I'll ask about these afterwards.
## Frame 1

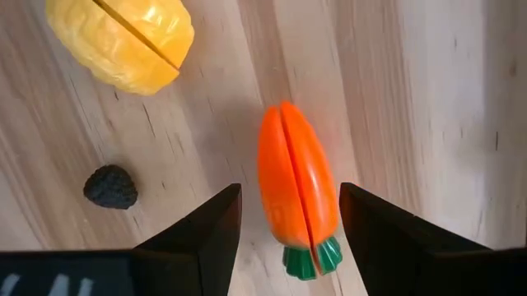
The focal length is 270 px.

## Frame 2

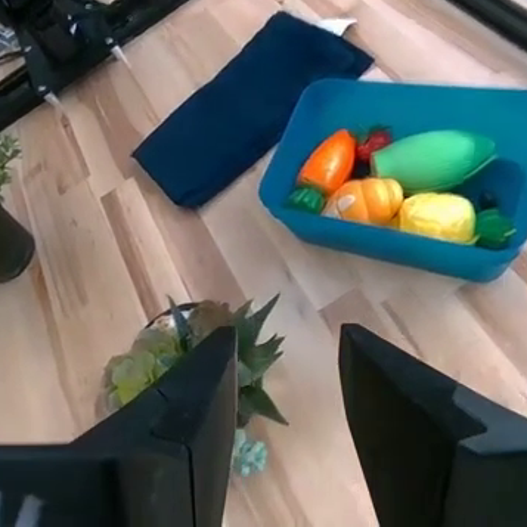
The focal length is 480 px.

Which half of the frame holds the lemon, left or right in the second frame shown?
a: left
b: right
b: right
